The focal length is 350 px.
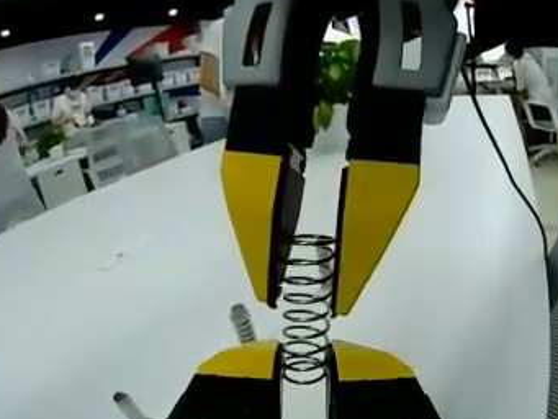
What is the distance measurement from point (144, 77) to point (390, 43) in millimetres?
4393

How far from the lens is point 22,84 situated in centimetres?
391.6

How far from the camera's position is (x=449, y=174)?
0.597m

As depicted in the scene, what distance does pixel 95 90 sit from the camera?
452.4cm

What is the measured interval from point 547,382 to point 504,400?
3.8 centimetres

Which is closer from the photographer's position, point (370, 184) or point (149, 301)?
point (370, 184)

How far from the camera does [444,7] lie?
9.0cm

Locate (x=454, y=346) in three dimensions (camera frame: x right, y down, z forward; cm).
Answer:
(13.9, 11.5, 24.1)

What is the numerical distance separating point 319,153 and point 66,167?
2434mm

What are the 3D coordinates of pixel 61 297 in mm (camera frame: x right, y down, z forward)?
(-322, 133, 428)

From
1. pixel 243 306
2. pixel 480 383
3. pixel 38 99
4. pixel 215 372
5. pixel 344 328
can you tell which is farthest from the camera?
pixel 38 99

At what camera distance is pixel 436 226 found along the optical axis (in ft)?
1.413

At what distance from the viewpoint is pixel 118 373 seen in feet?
0.914

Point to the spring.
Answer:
(306, 285)

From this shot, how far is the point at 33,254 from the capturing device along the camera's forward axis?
1.972 feet

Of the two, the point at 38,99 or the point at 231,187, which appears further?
the point at 38,99

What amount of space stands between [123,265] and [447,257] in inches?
17.88

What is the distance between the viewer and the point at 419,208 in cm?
49.2
